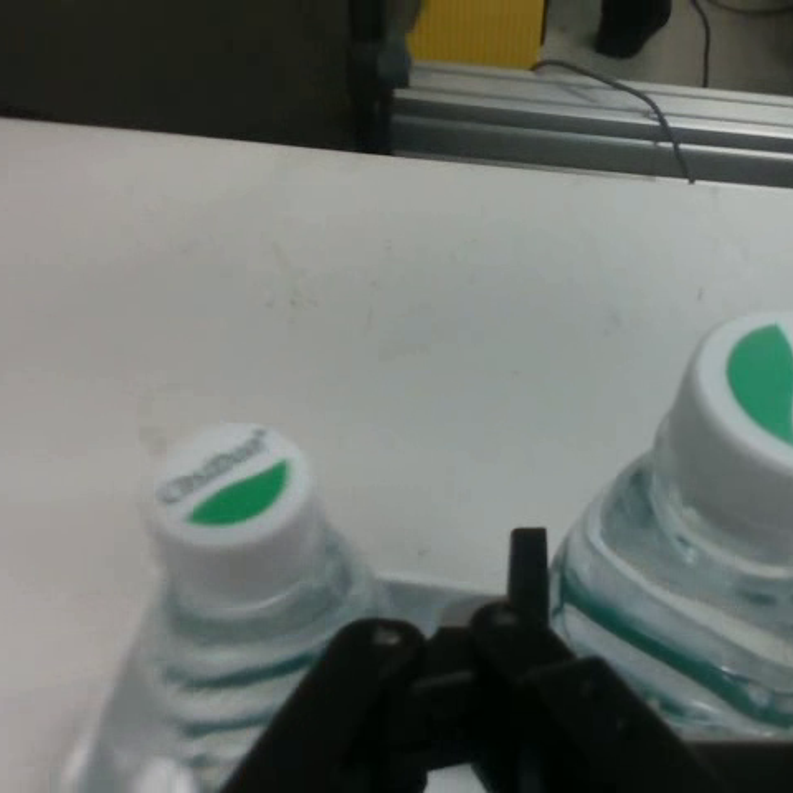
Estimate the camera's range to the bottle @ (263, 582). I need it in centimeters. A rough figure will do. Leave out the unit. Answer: 19
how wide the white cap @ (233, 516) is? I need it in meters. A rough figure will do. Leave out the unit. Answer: 0.03
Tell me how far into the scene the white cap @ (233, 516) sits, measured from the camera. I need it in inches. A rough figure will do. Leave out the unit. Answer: 7
